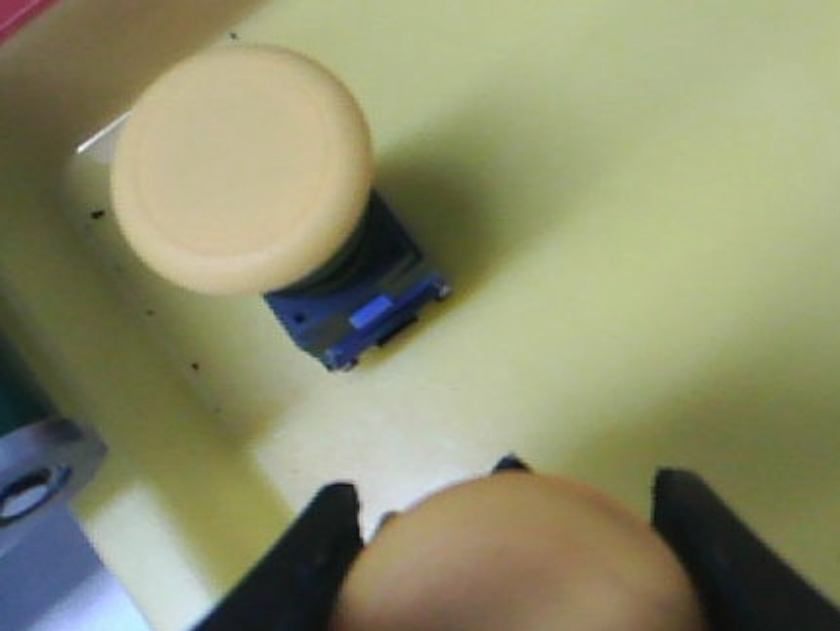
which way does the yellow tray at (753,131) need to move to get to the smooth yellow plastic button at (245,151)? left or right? left
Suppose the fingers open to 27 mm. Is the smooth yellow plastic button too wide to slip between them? yep
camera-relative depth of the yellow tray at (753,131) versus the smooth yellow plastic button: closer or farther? farther
